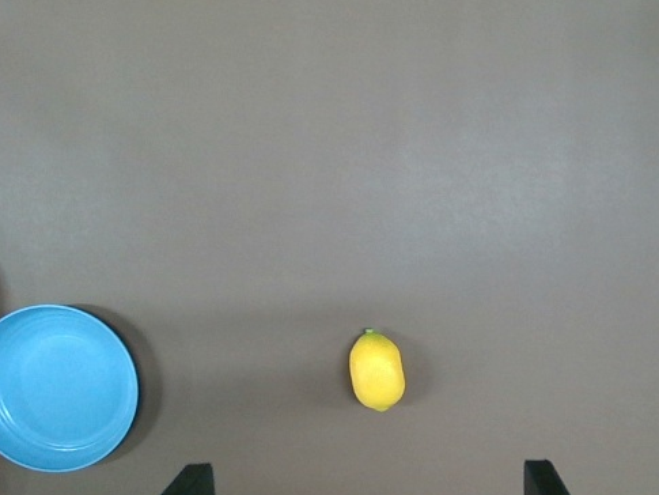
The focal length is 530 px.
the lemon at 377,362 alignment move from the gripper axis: left by 0.6in, then down by 3.1in
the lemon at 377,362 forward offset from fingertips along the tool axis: 15.7in
